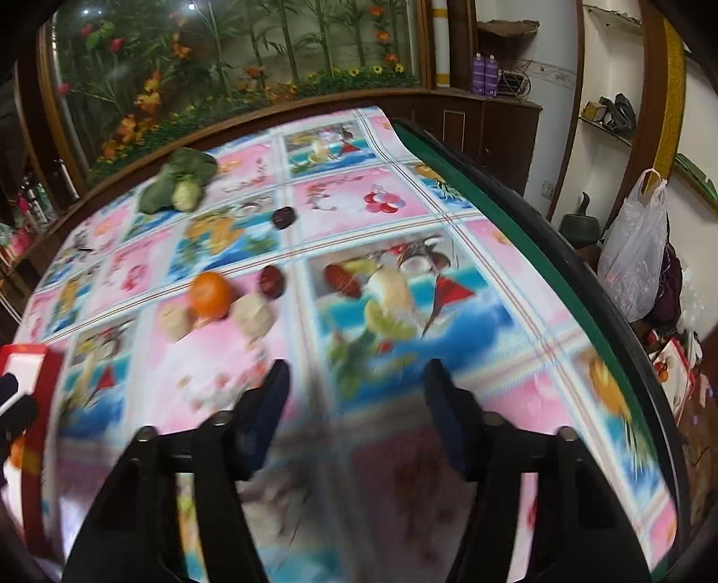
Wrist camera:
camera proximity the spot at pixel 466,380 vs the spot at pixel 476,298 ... spot at pixel 466,380
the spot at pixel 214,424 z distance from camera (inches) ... 2.7
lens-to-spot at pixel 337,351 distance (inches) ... 6.2
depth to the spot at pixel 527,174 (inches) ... 46.2
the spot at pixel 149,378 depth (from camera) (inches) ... 5.9
